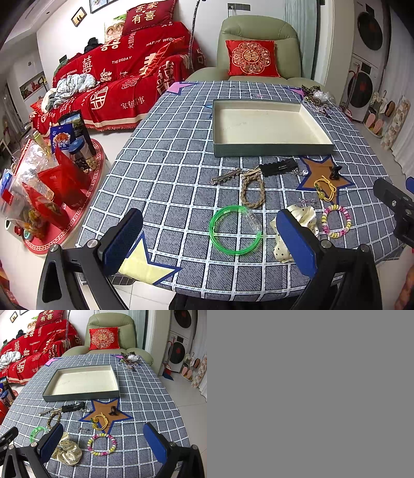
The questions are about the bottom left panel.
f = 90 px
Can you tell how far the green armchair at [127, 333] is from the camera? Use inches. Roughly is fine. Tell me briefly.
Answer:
The green armchair at [127, 333] lies at roughly 46 in from the camera.
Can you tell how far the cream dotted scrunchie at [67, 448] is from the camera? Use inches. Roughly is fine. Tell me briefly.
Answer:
The cream dotted scrunchie at [67, 448] lies at roughly 7 in from the camera.
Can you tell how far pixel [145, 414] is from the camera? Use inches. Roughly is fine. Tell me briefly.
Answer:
Pixel [145, 414] lies at roughly 11 in from the camera.
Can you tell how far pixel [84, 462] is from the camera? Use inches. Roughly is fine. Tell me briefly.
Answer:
Pixel [84, 462] lies at roughly 7 in from the camera.
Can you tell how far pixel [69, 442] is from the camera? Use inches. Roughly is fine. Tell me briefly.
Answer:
Pixel [69, 442] lies at roughly 8 in from the camera.
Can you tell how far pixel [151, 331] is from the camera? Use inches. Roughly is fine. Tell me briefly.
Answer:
Pixel [151, 331] lies at roughly 39 in from the camera.
